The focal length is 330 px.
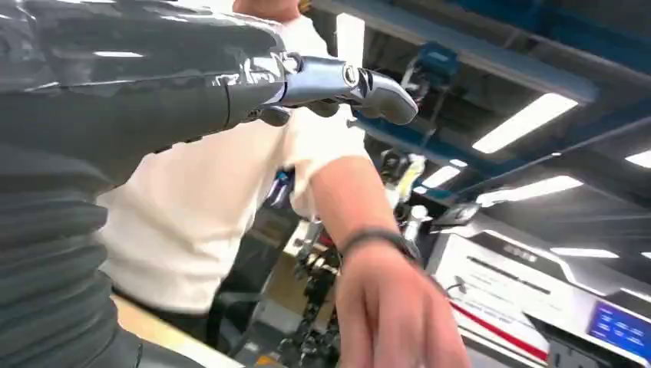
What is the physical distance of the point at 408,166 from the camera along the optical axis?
7.126 ft

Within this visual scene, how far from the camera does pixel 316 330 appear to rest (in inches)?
91.24

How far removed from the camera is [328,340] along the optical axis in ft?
7.518
